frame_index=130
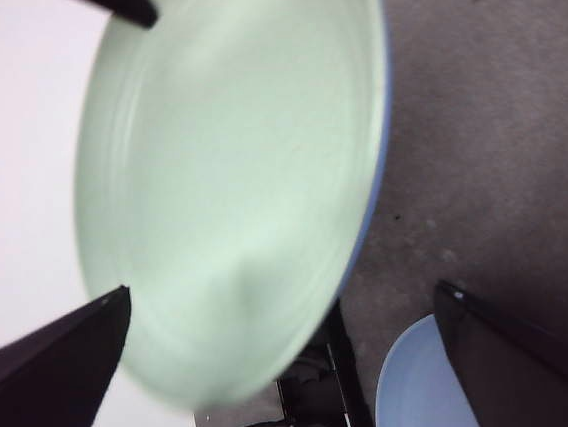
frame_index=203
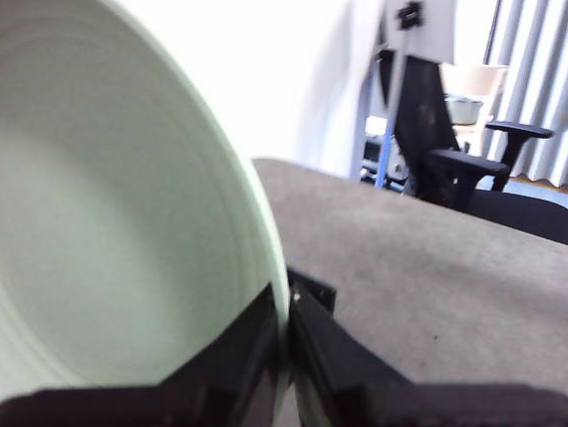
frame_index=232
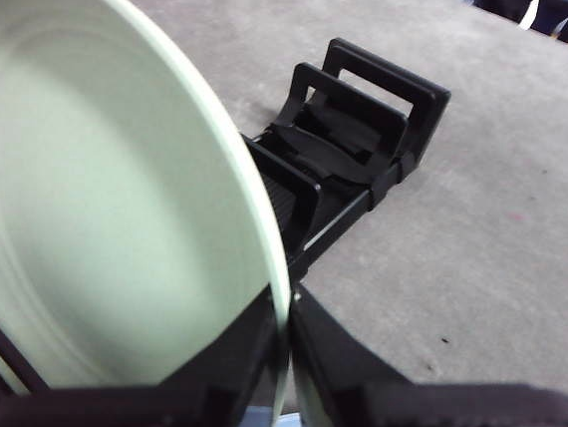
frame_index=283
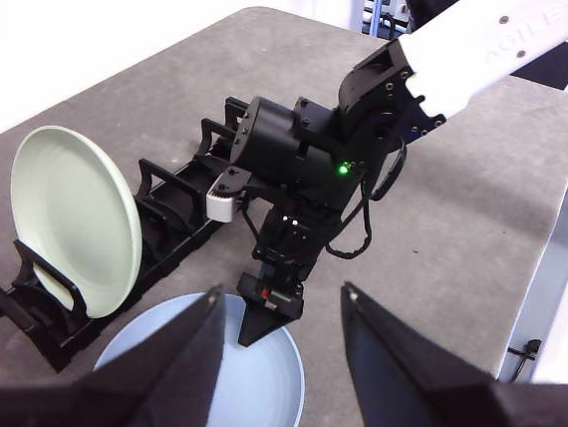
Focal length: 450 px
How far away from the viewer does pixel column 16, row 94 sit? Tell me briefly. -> 740 mm or so.
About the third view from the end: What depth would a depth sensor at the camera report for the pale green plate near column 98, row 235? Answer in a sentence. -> The camera is 166 mm from the pale green plate near column 98, row 235.
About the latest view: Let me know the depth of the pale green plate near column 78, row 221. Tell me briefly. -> 485 mm, roughly.
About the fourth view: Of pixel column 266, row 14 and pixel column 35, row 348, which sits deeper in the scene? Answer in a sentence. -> Pixel column 266, row 14 is further away.
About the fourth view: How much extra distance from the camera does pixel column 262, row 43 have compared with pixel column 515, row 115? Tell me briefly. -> by 200 mm
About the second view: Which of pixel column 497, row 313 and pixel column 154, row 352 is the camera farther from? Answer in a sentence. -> Pixel column 497, row 313, it's more distant.
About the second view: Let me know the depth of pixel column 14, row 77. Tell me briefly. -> About 150 mm.
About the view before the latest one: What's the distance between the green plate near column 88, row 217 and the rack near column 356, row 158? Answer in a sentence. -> It comes to 269 mm.
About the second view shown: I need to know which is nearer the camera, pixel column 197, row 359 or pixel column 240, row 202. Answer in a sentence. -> Pixel column 197, row 359 is closer.
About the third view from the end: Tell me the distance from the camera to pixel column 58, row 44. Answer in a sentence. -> It's 138 mm away.
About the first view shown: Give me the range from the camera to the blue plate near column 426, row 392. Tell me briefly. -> About 351 mm from the camera.
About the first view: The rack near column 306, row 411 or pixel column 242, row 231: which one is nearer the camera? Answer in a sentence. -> Pixel column 242, row 231 is the nearer one.
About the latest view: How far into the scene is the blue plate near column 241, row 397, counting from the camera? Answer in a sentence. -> It's about 436 mm away.
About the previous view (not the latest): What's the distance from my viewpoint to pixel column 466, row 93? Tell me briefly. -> 548 mm from the camera.
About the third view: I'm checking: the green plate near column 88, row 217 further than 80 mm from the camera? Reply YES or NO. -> YES
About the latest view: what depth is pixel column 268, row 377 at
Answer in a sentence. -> It's roughly 446 mm from the lens.
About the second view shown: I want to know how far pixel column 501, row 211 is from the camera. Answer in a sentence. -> The camera is 1612 mm from pixel column 501, row 211.
